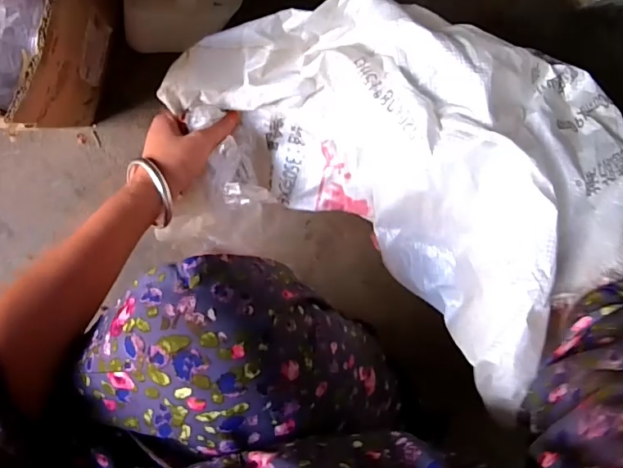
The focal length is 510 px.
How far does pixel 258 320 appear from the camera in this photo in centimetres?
29.3

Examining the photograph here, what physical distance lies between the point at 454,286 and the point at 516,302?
8.1cm

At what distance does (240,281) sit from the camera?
1.001ft

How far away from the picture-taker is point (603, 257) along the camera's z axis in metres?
0.33

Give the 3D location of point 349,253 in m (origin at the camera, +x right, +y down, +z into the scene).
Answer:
(0.054, 0.028, 0.719)

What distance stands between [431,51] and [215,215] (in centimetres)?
24.7

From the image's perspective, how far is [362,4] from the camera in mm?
395

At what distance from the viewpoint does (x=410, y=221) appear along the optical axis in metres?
0.40

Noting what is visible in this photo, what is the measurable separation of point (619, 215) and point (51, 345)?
43.5 cm

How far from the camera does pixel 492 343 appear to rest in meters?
0.33

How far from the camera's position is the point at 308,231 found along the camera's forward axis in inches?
28.01

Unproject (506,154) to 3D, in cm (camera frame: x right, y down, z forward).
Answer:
(14.1, -5.0, 33.7)

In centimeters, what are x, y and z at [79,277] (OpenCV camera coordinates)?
(-17.4, 3.7, 35.6)

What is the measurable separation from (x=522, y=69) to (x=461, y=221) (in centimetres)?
13.1

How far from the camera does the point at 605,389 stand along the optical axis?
0.25m

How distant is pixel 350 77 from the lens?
0.40 metres
